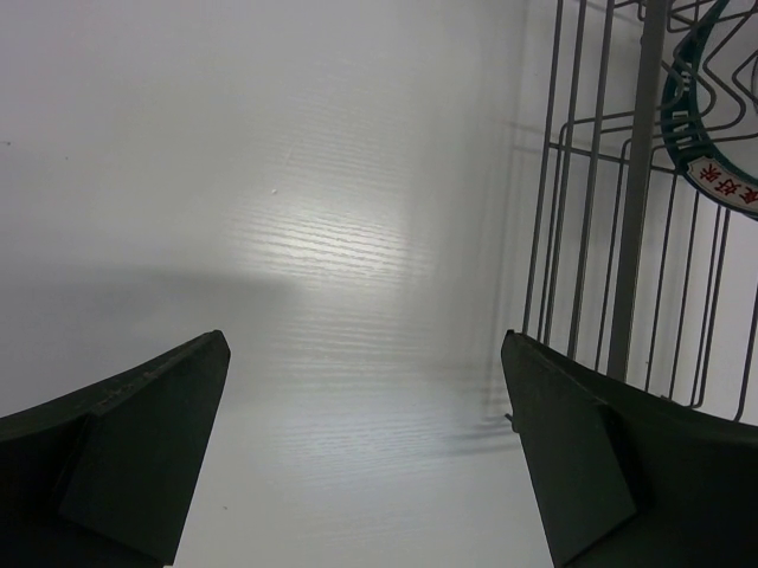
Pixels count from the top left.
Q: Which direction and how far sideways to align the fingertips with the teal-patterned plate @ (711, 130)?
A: right: 9.8 in
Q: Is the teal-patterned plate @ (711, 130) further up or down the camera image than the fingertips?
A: up
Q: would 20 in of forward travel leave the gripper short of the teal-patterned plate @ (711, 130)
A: nope
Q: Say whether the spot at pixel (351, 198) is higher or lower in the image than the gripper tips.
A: higher
